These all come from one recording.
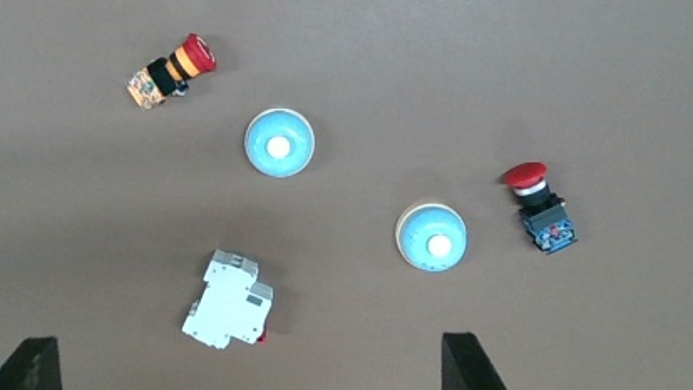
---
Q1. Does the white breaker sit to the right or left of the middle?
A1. left

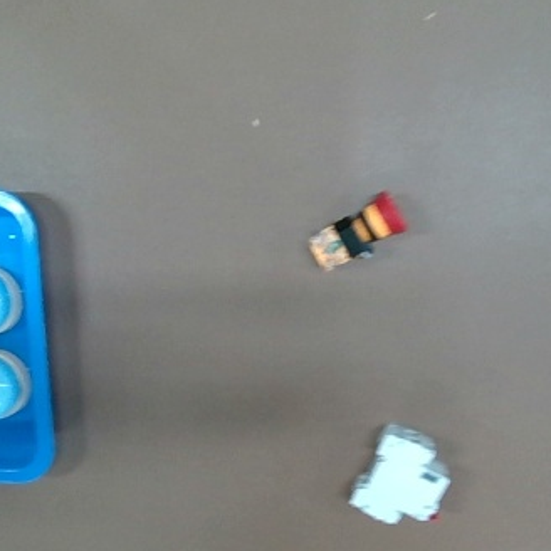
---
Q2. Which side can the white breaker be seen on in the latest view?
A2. right

